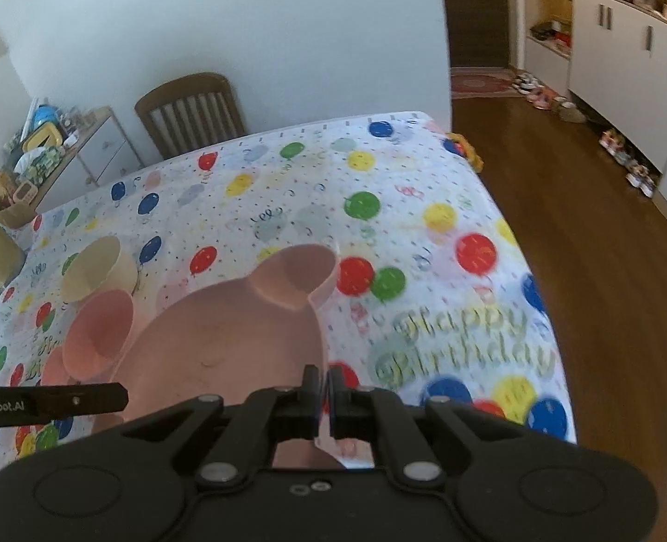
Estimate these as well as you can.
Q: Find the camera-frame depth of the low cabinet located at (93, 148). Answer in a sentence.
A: I'd estimate 962 mm.
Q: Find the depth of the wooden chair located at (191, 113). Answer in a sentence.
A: I'd estimate 1122 mm.
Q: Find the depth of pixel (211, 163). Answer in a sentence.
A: I'd estimate 543 mm.
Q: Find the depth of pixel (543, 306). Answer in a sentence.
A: I'd estimate 282 mm.
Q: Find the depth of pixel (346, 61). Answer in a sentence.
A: I'd estimate 1057 mm.
